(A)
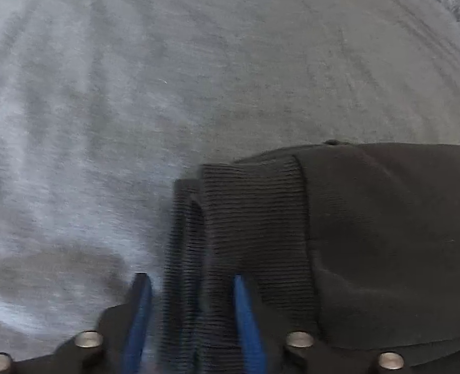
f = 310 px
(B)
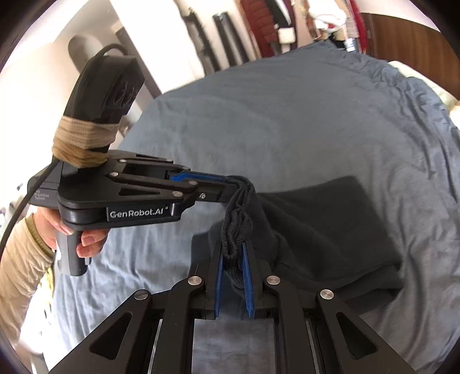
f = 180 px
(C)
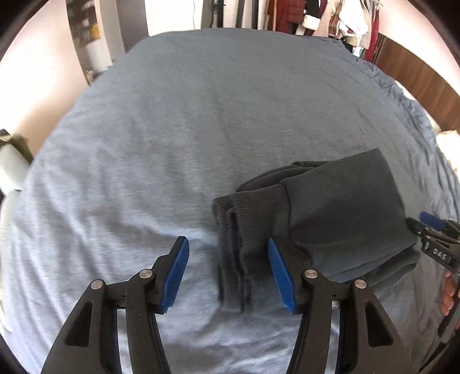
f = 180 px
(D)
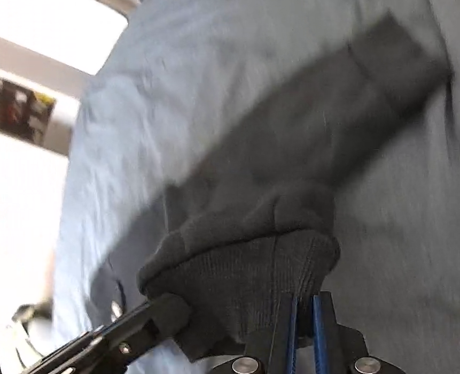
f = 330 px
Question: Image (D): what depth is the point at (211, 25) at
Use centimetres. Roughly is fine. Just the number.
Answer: 48

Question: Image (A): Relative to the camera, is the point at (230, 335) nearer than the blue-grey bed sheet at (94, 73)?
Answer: Yep

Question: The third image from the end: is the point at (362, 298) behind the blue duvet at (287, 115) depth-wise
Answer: Nope

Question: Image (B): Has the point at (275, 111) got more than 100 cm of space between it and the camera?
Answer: Nope

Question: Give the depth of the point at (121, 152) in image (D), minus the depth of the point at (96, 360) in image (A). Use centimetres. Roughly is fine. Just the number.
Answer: 56

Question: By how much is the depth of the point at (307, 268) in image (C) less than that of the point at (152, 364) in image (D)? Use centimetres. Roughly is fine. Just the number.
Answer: 25

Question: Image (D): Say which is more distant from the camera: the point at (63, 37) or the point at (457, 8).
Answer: point at (63, 37)

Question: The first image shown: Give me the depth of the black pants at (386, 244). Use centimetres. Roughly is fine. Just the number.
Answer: 13

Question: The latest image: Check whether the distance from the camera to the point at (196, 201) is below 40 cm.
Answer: Yep

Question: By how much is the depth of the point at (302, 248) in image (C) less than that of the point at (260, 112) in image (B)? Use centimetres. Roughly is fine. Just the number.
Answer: 36

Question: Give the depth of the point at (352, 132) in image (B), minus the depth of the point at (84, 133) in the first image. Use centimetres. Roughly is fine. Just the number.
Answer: 13

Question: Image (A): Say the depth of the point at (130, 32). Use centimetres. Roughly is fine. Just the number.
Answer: 26

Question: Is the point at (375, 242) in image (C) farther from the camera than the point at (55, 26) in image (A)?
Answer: Nope

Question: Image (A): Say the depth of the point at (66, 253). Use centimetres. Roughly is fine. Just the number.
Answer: 16

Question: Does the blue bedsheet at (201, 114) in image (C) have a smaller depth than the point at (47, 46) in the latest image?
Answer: Yep

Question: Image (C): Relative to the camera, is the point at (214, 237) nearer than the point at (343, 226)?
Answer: Nope

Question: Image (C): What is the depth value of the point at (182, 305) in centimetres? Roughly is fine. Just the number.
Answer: 14

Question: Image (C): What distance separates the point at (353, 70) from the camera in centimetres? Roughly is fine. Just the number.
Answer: 57

